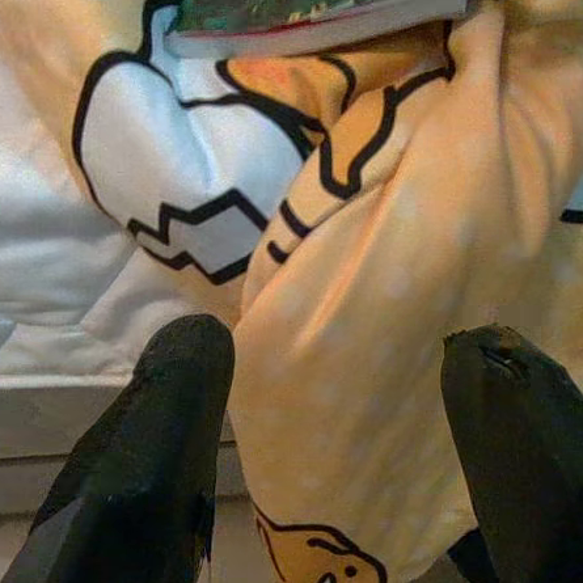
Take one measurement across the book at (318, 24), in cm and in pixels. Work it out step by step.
Physical span: about 10.9 cm
Endpoints: (173, 24), (417, 24)
Span in the image = 417 - 173 = 244 px
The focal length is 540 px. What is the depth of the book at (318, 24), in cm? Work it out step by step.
Distance = focal length * physical span / span in the image = 540 * 10.9 / 244 = 24.1 cm
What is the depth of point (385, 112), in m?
0.214
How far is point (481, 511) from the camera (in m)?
0.086
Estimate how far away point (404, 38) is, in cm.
23.0
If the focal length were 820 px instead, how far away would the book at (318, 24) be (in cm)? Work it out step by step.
Distance = focal length * physical span / span in the image = 820 * 10.9 / 244 = 36.6 cm
